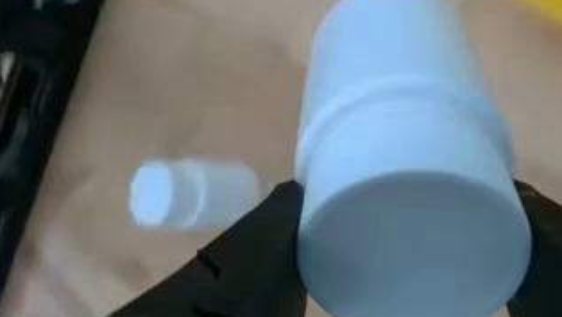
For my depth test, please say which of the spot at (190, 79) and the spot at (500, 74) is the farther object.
the spot at (190, 79)
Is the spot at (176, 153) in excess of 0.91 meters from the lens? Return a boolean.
false
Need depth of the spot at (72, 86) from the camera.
around 0.513 meters
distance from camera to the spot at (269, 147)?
around 0.369 meters
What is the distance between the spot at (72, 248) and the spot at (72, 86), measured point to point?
around 0.135 meters
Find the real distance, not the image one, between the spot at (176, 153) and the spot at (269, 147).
around 0.087 meters
